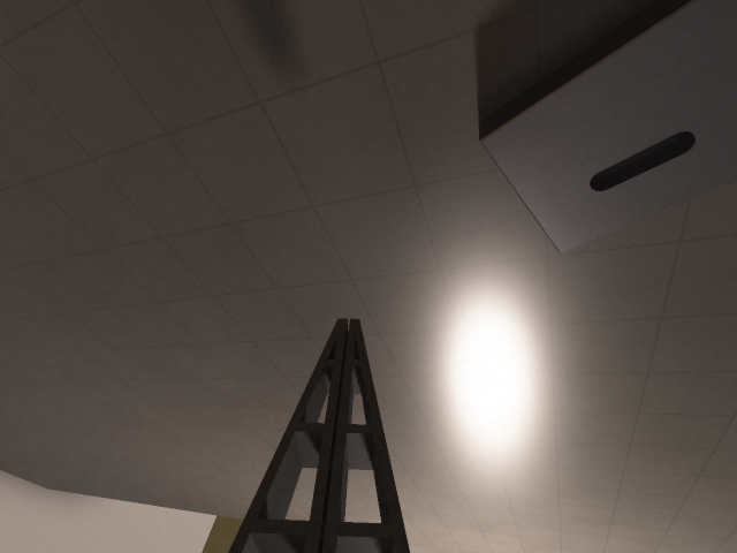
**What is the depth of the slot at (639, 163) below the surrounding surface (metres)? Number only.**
0.005

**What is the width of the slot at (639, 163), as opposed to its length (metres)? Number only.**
0.007

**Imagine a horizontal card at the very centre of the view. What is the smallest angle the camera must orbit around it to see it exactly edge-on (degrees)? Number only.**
43

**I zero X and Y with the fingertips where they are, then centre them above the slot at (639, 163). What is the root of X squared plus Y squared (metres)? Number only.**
0.103

